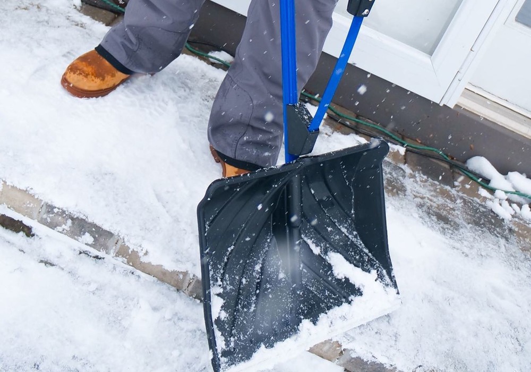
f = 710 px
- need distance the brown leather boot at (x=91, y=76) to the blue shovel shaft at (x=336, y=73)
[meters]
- roughly 0.798 m
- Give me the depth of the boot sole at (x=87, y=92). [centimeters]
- Estimated at 209.3 cm.
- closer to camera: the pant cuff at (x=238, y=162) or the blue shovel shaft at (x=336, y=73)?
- The blue shovel shaft, by the look of it.
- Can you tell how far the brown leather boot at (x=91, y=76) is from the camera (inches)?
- The depth is 82.2 in.
